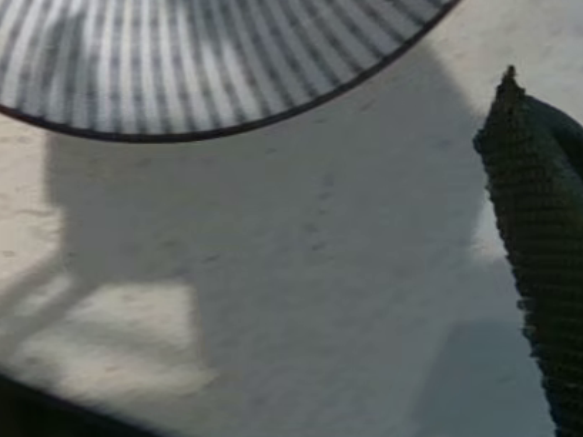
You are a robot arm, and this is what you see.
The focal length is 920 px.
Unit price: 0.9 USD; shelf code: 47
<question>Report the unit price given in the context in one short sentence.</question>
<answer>The unit price is 0.9 USD.</answer>
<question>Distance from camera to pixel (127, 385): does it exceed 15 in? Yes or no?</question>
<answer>no</answer>
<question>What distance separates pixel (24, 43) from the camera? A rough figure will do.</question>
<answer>9 in</answer>
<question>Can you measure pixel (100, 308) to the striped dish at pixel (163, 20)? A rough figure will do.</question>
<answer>4 in</answer>
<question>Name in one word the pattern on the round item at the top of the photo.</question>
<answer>Stripes</answer>
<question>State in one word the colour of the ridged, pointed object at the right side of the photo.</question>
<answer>Black</answer>
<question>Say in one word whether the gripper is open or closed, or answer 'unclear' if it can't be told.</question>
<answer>Unclear</answer>
